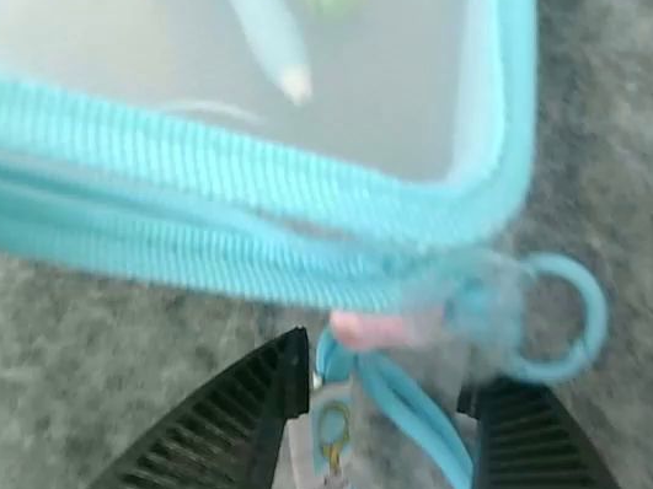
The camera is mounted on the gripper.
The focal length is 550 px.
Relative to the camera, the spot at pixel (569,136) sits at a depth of 16.4 centimetres.
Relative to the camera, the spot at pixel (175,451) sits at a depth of 8.9 centimetres.
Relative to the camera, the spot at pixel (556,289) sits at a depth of 15.6 centimetres.
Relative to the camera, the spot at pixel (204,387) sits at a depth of 10.4 centimetres.
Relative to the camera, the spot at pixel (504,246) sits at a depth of 16.1 centimetres.
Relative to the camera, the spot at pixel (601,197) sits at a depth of 15.8 centimetres.
